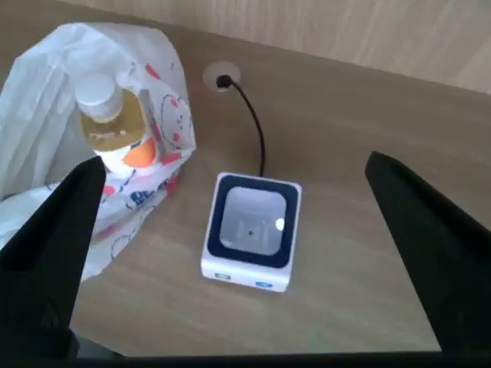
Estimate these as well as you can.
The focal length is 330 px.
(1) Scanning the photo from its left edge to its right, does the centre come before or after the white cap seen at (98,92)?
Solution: After.
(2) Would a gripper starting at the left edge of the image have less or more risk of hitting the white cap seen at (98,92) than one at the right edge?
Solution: More.
